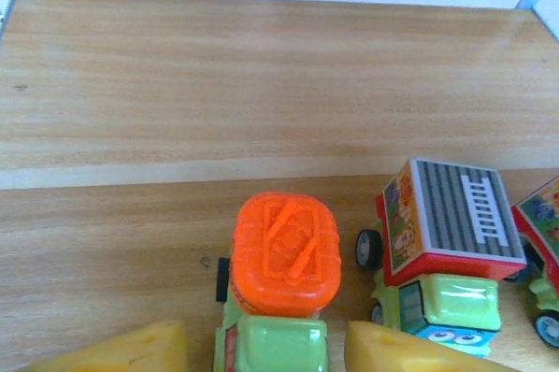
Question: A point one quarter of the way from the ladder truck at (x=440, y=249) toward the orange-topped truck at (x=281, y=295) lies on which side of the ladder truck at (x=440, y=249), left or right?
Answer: left

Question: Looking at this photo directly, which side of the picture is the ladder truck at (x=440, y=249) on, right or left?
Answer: right

